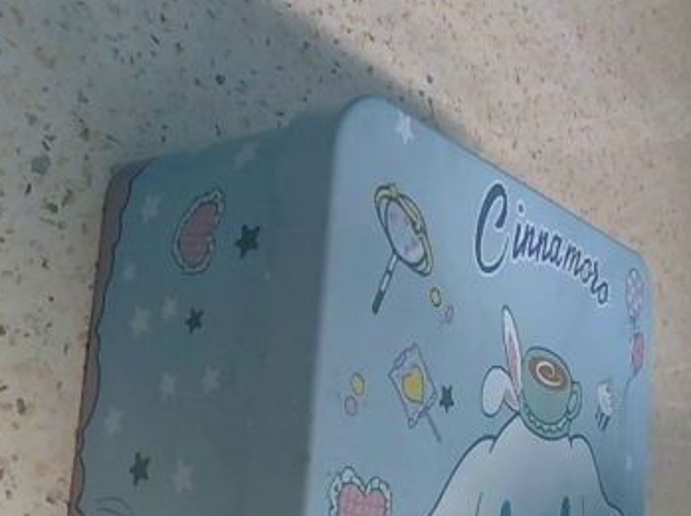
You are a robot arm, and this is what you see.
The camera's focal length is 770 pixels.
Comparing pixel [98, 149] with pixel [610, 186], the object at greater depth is pixel [610, 186].
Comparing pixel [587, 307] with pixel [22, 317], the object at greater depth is pixel [587, 307].
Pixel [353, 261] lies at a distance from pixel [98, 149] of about 8.2 cm.
